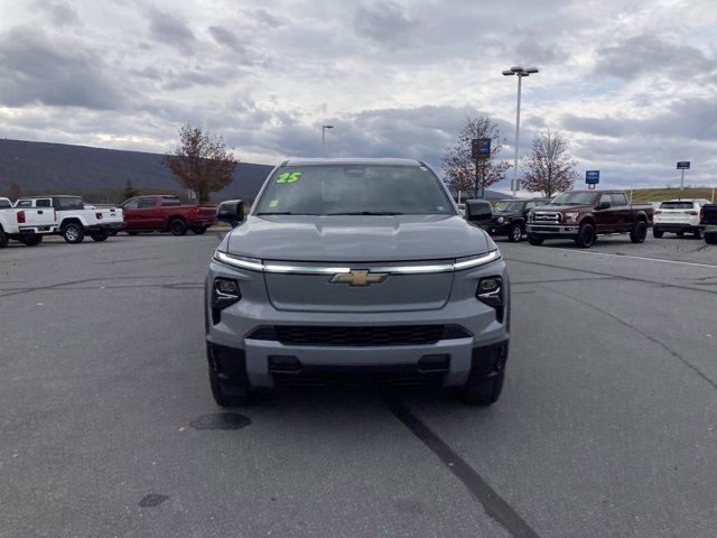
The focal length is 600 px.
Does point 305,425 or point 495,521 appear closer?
point 495,521

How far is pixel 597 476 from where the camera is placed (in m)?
3.18

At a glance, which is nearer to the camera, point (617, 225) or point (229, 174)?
point (617, 225)

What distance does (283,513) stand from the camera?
2.80m

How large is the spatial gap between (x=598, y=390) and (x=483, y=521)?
2.26m

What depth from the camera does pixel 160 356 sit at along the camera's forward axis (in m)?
5.54

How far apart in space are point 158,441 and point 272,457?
76 cm

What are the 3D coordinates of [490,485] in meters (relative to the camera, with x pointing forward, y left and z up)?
(3.07, -0.67, -1.10)

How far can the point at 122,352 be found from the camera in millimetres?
5719

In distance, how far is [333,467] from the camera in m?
3.27

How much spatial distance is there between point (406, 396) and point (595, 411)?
131 cm

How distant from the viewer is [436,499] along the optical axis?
2932 mm

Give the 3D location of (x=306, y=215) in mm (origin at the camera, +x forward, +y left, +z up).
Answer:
(4594, 396, 405)

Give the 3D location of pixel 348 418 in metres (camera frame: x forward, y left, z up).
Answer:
(3.98, 0.06, -0.99)

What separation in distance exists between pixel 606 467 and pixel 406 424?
1207mm

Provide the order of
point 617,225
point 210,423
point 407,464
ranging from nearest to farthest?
1. point 407,464
2. point 210,423
3. point 617,225

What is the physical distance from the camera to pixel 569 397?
4.44 m

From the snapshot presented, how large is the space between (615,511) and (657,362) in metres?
2.97

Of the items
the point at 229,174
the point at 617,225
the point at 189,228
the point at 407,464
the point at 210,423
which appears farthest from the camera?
the point at 229,174

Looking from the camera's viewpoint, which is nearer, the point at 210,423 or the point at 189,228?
the point at 210,423

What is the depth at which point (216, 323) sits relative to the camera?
358 cm

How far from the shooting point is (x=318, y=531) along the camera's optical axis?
2648 mm

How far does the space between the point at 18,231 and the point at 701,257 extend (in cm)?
2171
